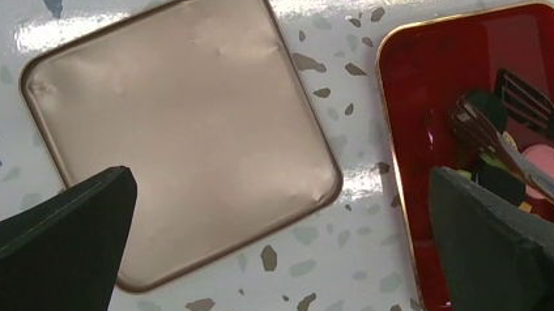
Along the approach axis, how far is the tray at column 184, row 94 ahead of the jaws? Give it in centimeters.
To be level with the tray at column 184, row 94, the gripper must still advance 16.9 centimeters.
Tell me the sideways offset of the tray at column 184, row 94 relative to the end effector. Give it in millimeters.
Compared with the fingertips, the tray at column 184, row 94 sits off to the side by 81 millimeters left.
